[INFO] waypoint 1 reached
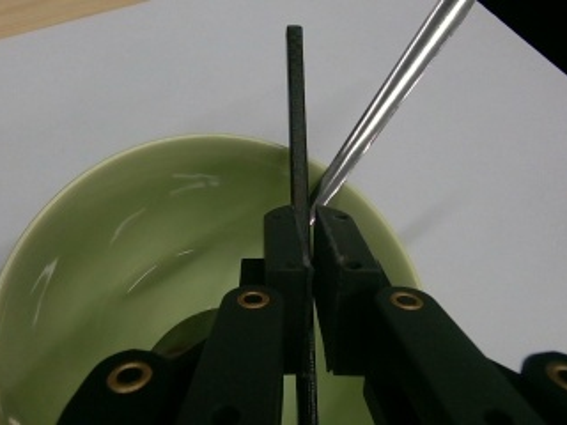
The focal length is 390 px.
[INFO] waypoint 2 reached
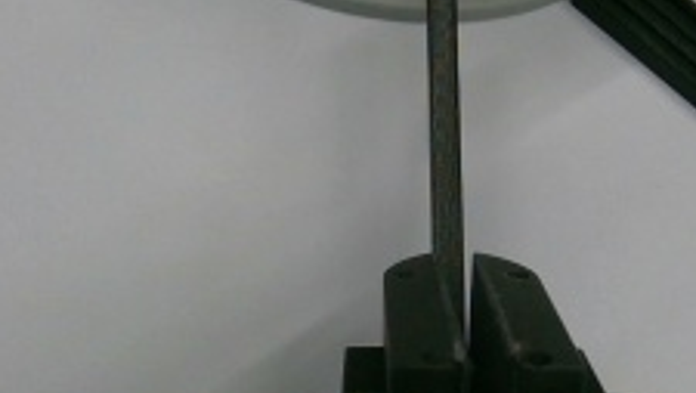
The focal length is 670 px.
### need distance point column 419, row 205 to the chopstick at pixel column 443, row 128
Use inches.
about 1.4 inches

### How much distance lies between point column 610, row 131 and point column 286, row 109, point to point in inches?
about 3.0 inches

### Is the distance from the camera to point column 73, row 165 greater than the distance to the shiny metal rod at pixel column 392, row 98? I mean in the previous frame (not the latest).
yes

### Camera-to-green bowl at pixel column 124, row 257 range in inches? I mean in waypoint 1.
about 5.5 inches

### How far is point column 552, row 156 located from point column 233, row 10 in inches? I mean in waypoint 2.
about 3.3 inches

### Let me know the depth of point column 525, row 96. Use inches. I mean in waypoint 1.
about 12.7 inches

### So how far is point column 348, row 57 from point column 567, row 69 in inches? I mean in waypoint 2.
about 2.2 inches

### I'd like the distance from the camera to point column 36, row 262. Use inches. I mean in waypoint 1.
about 4.0 inches

